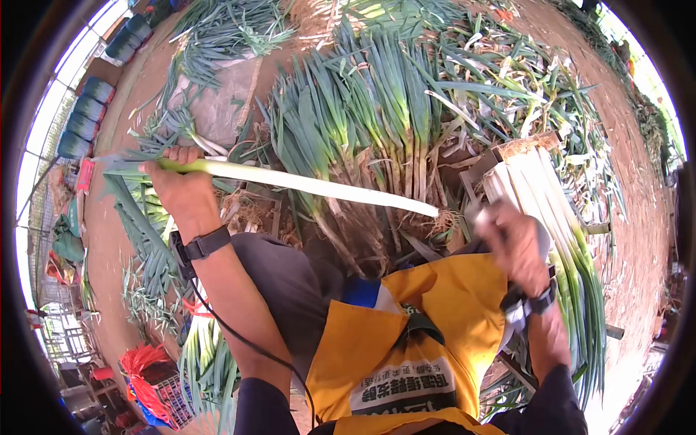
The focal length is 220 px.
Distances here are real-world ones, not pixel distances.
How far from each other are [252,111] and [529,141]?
1.076 m

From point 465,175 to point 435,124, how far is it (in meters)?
0.277

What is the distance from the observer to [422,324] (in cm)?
37.0

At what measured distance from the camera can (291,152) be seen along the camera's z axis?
2.371 ft

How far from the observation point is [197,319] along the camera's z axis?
1.556ft

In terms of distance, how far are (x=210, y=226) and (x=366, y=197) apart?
21.4 cm

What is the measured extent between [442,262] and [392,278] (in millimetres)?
124

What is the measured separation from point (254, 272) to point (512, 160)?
0.640 m

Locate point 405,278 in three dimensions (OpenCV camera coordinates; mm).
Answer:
(131, 145, 516)

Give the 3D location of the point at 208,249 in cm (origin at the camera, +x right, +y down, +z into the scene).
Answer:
(-16.9, 3.6, 22.3)

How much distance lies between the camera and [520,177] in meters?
0.459

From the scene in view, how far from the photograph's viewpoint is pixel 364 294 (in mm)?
660

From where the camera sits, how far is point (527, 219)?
8.81 inches

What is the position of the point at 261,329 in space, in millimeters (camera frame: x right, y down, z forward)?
(-117, 144, 247)

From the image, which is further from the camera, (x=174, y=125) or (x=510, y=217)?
(x=174, y=125)

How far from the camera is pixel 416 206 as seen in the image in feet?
1.154

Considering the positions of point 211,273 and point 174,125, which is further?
point 174,125

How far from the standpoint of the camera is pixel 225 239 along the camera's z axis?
24.4 centimetres

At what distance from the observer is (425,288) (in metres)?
0.490

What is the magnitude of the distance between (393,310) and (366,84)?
746 millimetres
